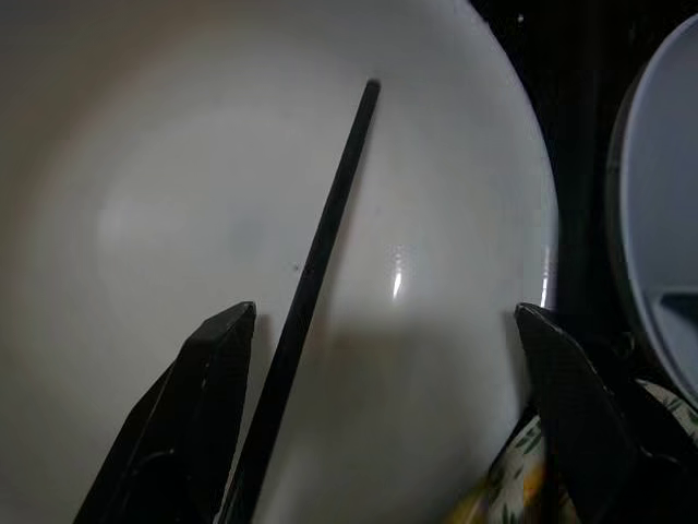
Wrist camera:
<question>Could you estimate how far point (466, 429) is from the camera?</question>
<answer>10.7 centimeters</answer>
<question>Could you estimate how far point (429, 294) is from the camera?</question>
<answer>12.7 centimeters</answer>
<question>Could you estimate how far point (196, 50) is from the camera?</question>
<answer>12.0 centimeters</answer>
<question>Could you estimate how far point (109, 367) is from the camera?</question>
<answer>10.9 centimeters</answer>
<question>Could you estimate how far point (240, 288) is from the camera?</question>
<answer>12.5 centimeters</answer>
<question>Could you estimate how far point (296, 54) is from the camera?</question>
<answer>12.4 centimeters</answer>
